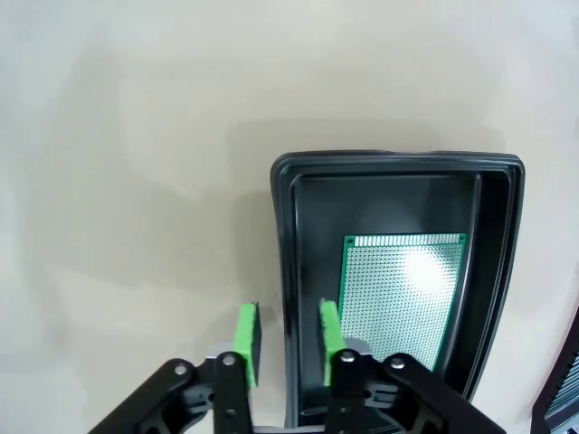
The spot at pixel (132, 313) lies at roughly 17.1cm from the camera.
Taking depth into account, the spot at pixel (132, 313) and the spot at pixel (498, 54) are 27.5cm apart.
The direct distance between the spot at pixel (115, 48) and the spot at pixel (457, 34) works out to 18.9cm.
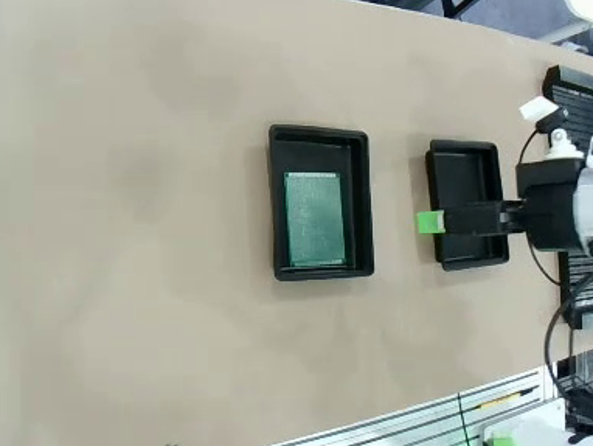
The spot at pixel (483, 317) lies at roughly 83.0cm from the camera.
Taking depth into account, the spot at pixel (483, 317) and the spot at pixel (19, 347) are 66.0cm apart.
The direct distance between the spot at pixel (190, 174) and the spot at pixel (536, 59) works out to 68.8cm.
